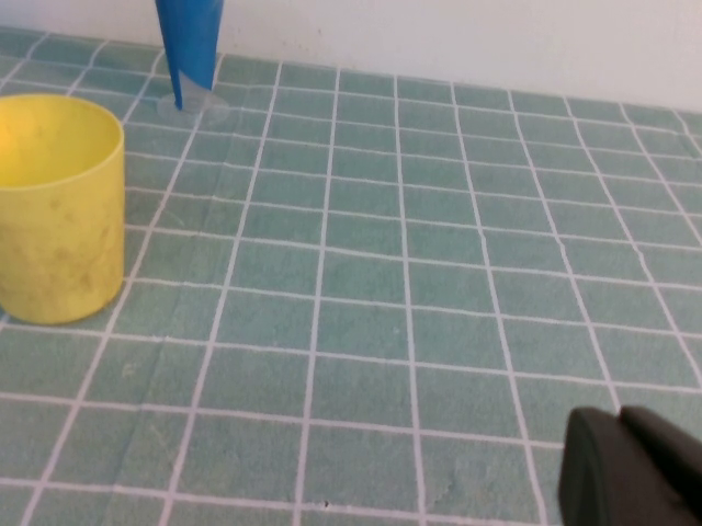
From the camera, how far is point column 634, row 487?
A) 3.4 in B) 2.3 in
Answer: A) 3.4 in
Could you estimate how far point column 162, row 261 is from the camera?
A) 14.7 in B) 25.1 in
Answer: A) 14.7 in
Depth estimate for point column 78, row 296, please.
A) 12.5 in B) 6.3 in
Answer: A) 12.5 in
How far away does point column 373, row 327 sit from the point where this was shot?
A) 13.9 in B) 23.1 in C) 38.2 in
Answer: A) 13.9 in
Depth to point column 642, row 126, please.
A) 23.2 in B) 41.6 in C) 12.9 in D) 7.2 in
Answer: A) 23.2 in
